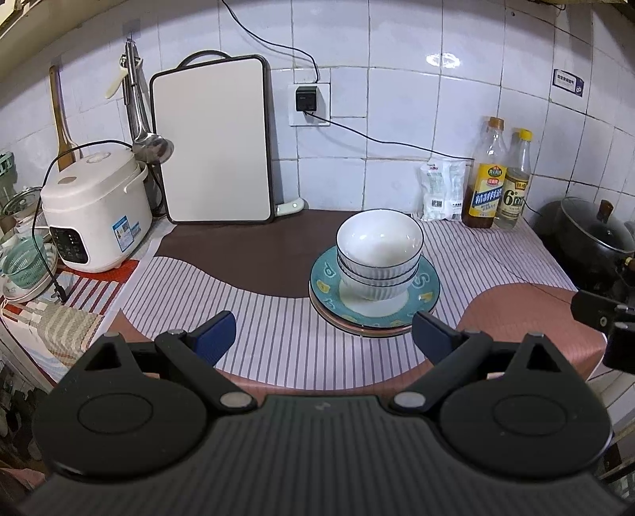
the cutting board at [214, 141] rearward offset from the teal patterned plate at [427, 288] (centimeters): 13.4
extra depth of point [208, 37] over point [393, 490] (centimeters): 43.9
depth of the white rice cooker at [93, 210] (centimeters): 44.3
true distance the white rice cooker at [93, 210] to the cutting board at [214, 141] (centimeters): 29.4
